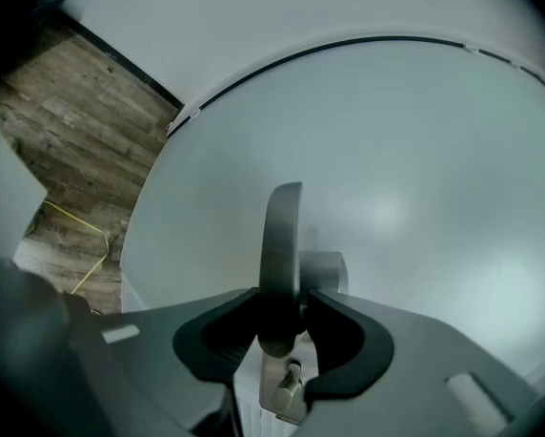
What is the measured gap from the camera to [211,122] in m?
0.49

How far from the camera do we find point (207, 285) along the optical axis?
0.26 m

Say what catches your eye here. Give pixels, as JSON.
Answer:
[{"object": "handle", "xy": [281, 258]}]

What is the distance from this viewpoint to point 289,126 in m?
0.28

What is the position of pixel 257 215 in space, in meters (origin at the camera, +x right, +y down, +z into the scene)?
(-0.025, -0.006, 0.244)

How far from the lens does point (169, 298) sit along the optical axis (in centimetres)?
31.4

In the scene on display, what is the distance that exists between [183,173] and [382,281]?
0.60m

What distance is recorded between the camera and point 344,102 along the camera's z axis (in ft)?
0.74

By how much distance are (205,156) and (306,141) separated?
325 millimetres

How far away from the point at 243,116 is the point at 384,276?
49.3cm

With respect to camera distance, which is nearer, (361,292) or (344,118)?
(361,292)

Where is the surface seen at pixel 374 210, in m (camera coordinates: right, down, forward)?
(0.128, -0.011, 0.155)

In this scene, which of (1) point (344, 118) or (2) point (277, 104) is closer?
(1) point (344, 118)

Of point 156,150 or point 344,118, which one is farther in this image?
point 156,150

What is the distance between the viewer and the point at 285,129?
0.909 feet

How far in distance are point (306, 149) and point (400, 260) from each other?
0.22 m

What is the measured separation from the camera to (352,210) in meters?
0.17

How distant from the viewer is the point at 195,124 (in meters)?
0.58
